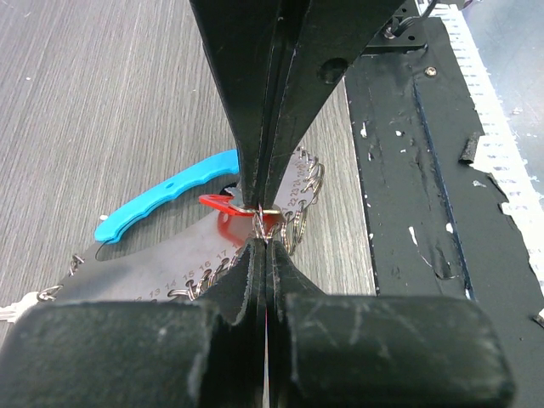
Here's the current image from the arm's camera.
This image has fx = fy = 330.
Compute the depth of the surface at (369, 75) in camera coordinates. ~301 mm
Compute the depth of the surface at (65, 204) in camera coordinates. ~247 mm
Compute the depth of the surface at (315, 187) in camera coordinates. ~177 mm
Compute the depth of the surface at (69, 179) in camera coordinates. ~256 mm
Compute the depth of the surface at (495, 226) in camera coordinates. ~234 mm
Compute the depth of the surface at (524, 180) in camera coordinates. ~251 mm
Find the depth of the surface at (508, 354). ~198 mm
